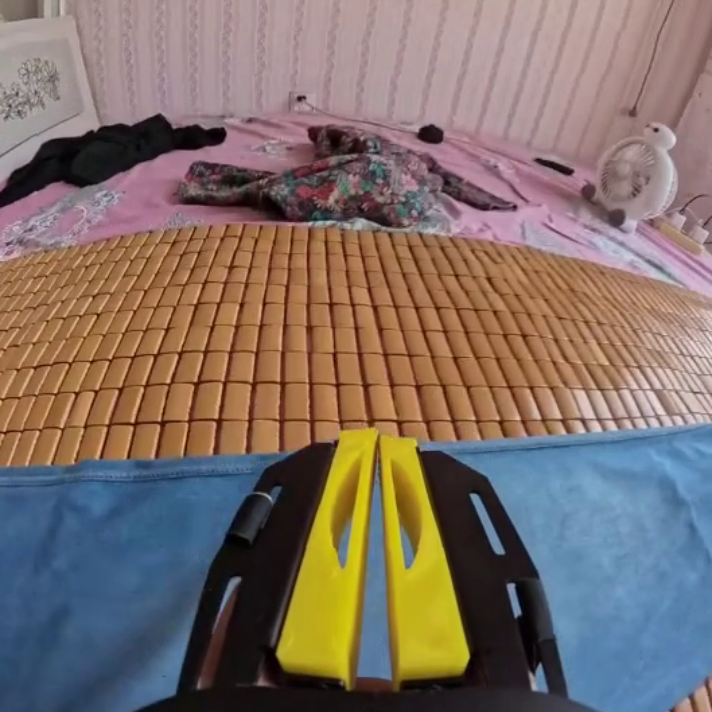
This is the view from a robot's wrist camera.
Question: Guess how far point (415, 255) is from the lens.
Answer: roughly 0.553 m

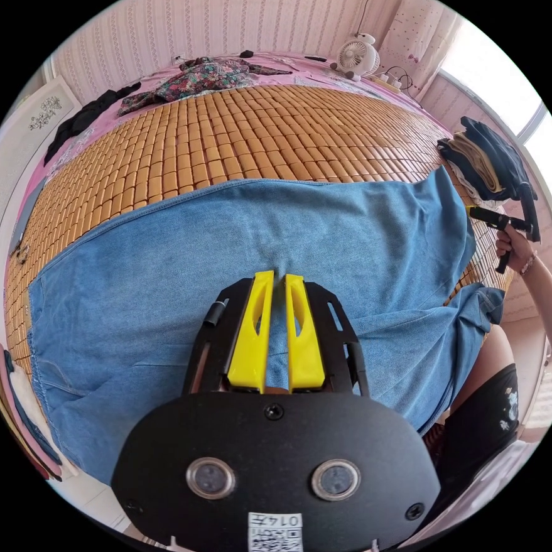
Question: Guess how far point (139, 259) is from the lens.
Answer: roughly 0.180 m

